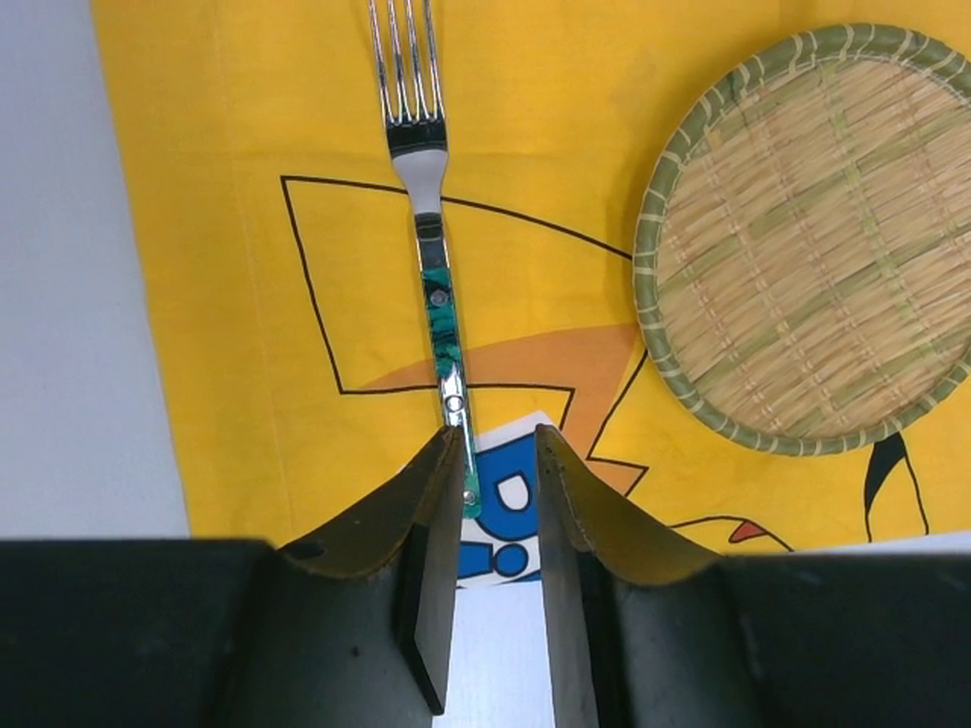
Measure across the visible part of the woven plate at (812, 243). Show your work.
Real size: about 17.4 cm
Edges: (801, 34), (801, 455)
Size in the image = 455 - 34 = 421 px
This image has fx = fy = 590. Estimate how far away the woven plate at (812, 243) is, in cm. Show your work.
Distance from the camera = focal length * real size / size in the image = 590 * 17.4 / 421 = 24.4 cm
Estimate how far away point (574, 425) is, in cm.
27.3
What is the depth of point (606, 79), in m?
0.24
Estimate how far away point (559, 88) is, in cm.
23.6
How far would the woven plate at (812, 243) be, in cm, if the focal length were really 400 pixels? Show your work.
Distance from the camera = focal length * real size / size in the image = 400 * 17.4 / 421 = 16.5 cm
